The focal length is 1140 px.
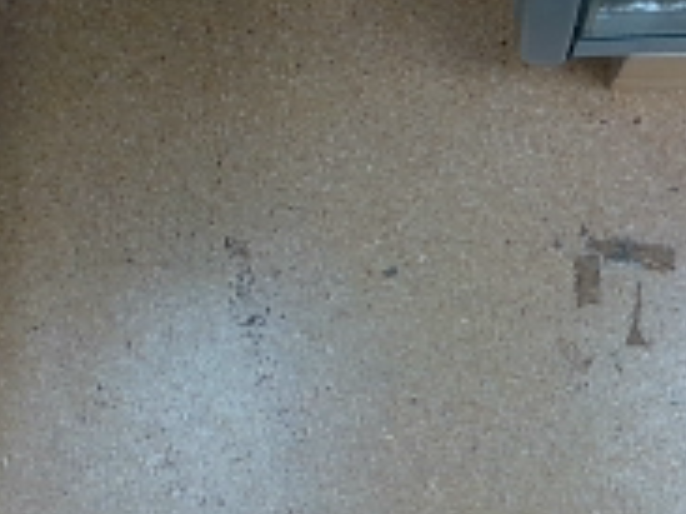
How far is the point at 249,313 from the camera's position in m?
0.521

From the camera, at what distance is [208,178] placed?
1.727 ft

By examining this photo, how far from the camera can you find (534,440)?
506 mm

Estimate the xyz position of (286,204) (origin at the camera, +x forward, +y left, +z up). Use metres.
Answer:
(0.522, 0.025, 0.024)

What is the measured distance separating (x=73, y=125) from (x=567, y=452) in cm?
26.8

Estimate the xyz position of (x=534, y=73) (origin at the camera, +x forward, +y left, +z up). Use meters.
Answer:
(0.514, -0.086, 0.082)

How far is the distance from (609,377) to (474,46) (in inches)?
6.31

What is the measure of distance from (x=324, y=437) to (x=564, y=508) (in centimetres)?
11.2

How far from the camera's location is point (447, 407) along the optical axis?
0.510 metres

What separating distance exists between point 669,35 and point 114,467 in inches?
11.91

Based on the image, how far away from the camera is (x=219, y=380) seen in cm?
52.1

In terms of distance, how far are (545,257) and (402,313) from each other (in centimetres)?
6.9

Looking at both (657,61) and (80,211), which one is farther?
(80,211)

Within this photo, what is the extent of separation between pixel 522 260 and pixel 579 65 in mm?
91

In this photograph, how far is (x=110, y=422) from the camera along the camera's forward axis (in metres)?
0.525

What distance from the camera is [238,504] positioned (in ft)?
1.694

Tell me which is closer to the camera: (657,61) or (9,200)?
(657,61)

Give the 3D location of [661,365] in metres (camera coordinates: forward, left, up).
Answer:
(0.502, -0.142, -0.048)

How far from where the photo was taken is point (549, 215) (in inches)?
20.09

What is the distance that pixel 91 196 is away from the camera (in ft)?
1.743
